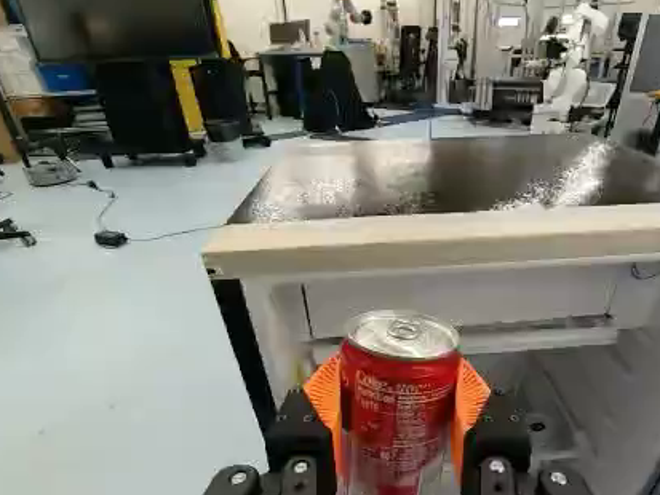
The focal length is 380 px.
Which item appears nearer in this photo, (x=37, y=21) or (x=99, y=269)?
(x=99, y=269)

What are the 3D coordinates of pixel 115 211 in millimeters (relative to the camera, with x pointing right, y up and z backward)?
(-1502, 226, -3148)

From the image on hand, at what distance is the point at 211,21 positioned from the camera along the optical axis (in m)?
3.68

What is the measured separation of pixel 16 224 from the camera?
10.073 ft

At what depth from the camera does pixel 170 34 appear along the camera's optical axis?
12.043 ft

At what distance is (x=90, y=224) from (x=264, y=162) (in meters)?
1.85

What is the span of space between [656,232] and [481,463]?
24.7 cm

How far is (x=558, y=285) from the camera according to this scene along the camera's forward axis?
0.33 metres

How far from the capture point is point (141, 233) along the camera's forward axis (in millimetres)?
2668

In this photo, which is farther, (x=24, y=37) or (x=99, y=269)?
(x=24, y=37)

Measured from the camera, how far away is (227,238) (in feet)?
1.02

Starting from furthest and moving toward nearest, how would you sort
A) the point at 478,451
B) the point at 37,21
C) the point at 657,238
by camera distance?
the point at 37,21
the point at 657,238
the point at 478,451

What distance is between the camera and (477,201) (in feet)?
1.08

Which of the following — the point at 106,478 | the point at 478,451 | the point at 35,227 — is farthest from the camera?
the point at 35,227

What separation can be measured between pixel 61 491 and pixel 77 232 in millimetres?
2130

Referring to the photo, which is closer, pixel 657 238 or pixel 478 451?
pixel 478 451

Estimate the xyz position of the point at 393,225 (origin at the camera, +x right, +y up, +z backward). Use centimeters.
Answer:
(4.9, 1.6, -29.6)

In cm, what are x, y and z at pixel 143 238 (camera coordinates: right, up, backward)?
(-109.9, 2.9, -258.7)

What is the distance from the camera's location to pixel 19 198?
12.126ft

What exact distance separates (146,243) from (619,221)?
2.58m

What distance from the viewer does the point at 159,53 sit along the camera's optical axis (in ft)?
12.31

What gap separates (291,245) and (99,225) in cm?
296.8

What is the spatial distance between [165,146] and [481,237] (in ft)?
14.82
